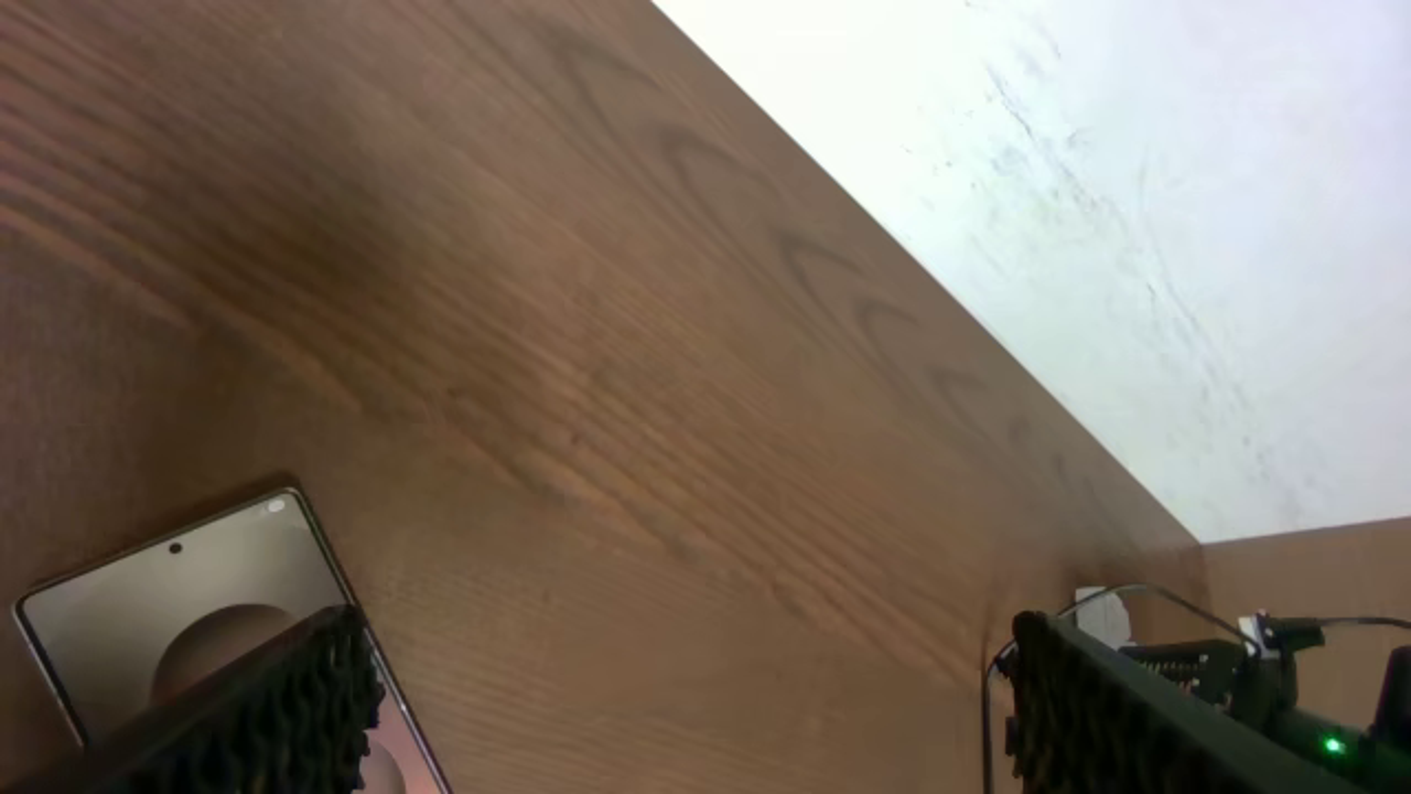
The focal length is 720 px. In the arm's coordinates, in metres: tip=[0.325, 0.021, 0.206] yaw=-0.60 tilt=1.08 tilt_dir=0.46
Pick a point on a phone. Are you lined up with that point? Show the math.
Phone: at (135, 625)
Going straight down, the gripper lands at: (275, 683)
Gap right in the image ~ -0.044 m
Gap up in the image ~ 0.015 m
Image right, in the arm's axes = (cos(yaw), sin(yaw)) = (cos(-0.60), sin(-0.60)) = (0.825, -0.565)
Image up, in the arm's axes = (-sin(yaw), cos(yaw)) = (0.565, 0.825)
Move = gap right * image right + gap up * image up = -0.044 * (0.825, -0.565) + 0.015 * (0.565, 0.825) = (-0.028, 0.037) m
Goal = tip + move = (0.325, 0.021) + (-0.028, 0.037) = (0.297, 0.058) m
Length of the move = sqrt((-0.028)**2 + 0.037**2) = 0.046 m
Lined up (within 0.02 m)? 0.046 >= 0.02, so no
